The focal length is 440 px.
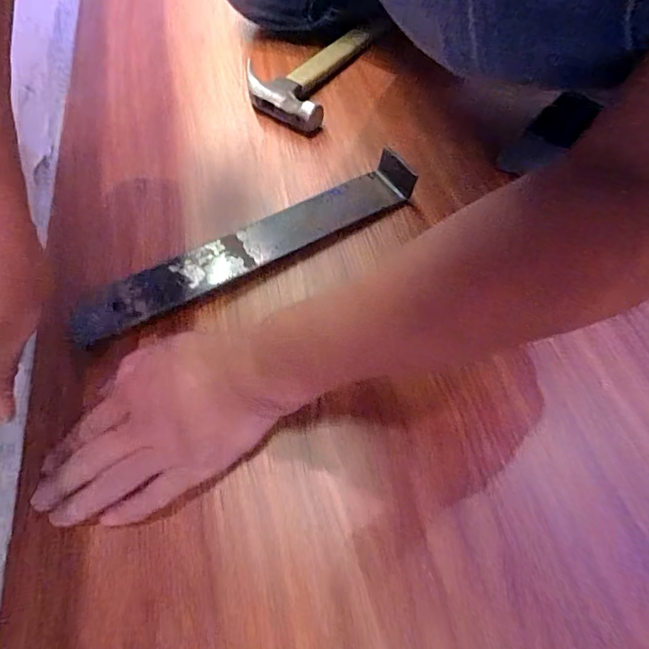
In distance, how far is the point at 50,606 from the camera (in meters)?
0.269

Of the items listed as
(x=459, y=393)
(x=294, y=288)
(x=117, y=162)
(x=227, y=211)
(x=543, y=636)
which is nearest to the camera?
(x=543, y=636)

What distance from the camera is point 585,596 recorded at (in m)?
0.256

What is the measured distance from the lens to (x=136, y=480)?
27.8 cm

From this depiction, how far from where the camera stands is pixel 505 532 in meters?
0.278

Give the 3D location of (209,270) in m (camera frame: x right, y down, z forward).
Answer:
(-0.100, -0.046, 0.375)

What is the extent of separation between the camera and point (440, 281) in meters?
0.357

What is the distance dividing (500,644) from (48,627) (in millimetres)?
268

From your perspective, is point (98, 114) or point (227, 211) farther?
point (98, 114)

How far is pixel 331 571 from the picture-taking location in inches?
10.65

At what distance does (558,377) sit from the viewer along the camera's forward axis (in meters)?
0.331

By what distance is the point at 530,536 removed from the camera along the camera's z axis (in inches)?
10.81

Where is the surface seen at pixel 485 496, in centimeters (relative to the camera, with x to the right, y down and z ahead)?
(10.7, 11.4, 28.9)

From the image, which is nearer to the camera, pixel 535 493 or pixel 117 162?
pixel 535 493

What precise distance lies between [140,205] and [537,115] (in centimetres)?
42.4

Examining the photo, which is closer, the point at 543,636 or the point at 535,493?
the point at 543,636

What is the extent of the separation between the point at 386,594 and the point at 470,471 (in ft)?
0.312

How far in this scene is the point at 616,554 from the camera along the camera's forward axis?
0.269 meters

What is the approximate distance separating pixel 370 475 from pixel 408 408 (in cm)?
5.6

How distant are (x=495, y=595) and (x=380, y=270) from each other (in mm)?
249

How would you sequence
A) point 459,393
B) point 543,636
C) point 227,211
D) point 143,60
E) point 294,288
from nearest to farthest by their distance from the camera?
point 543,636 < point 459,393 < point 294,288 < point 227,211 < point 143,60

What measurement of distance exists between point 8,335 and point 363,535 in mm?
241

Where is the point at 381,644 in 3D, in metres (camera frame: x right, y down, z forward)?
(0.033, 0.185, 0.251)
